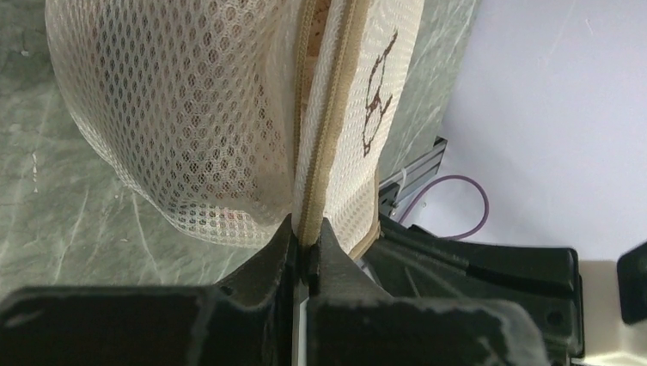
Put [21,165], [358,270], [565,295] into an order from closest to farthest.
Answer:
[358,270] → [21,165] → [565,295]

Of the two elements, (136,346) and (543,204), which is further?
(543,204)

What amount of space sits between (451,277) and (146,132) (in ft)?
0.548

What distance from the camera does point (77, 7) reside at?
0.125 meters

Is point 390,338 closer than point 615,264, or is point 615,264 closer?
point 390,338

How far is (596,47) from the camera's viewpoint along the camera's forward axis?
502 mm

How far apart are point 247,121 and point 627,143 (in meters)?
0.605

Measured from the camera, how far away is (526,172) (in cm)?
61.7

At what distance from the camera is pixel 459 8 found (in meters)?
0.472

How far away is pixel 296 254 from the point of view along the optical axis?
0.341 feet

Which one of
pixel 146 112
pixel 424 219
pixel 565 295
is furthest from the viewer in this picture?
pixel 424 219

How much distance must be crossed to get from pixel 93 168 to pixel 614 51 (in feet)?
2.031

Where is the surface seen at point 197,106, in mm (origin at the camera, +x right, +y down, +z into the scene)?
(-41, -25, 121)

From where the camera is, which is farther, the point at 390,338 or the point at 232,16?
the point at 232,16

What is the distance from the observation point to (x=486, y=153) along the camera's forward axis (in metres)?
0.650

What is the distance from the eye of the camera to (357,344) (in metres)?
0.031

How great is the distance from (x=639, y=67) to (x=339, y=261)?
0.593 m

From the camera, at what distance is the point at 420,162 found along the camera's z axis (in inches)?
24.81

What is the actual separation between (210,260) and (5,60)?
19.7 centimetres

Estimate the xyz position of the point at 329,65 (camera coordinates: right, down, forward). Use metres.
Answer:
(0.002, -0.031, 0.099)

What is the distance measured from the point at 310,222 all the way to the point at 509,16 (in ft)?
1.933

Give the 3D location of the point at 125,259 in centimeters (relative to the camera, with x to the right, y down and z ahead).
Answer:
(-12.6, 4.8, 23.5)

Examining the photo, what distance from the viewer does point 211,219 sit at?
0.142 m
